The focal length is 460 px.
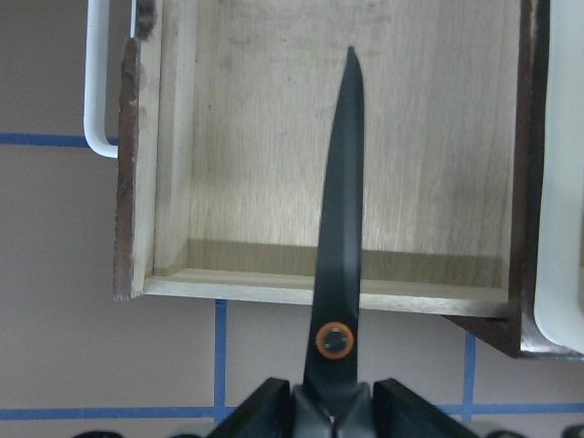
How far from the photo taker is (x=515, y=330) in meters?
0.23

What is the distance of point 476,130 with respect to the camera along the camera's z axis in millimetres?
305

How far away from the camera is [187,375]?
0.42 meters

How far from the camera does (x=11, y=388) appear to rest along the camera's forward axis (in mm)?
411

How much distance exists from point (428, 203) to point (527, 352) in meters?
0.11

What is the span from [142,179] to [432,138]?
185 mm

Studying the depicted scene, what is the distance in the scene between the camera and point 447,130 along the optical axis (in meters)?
0.31

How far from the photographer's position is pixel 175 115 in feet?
0.94

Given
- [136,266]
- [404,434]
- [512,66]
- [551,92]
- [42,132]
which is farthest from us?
[42,132]

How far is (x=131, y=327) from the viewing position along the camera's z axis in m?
0.42

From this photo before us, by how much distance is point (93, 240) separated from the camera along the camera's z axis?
0.41 metres

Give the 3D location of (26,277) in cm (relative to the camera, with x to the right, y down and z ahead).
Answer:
(-23.3, 5.2, 40.7)

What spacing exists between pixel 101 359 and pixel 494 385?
372 mm

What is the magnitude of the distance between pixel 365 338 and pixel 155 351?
194 mm

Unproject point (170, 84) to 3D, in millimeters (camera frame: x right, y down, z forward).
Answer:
(-73, -80, 280)

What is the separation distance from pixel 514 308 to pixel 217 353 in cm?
27.5

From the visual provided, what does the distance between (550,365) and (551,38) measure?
0.36 metres

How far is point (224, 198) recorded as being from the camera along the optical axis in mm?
318

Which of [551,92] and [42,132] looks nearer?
[551,92]

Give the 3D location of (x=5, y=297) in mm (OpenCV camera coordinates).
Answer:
(-251, 69, 407)

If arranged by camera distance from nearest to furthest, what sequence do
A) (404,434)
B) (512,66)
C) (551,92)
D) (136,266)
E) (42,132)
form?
1. (404,434)
2. (551,92)
3. (136,266)
4. (512,66)
5. (42,132)

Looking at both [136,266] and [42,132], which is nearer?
[136,266]

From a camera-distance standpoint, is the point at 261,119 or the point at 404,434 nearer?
the point at 404,434
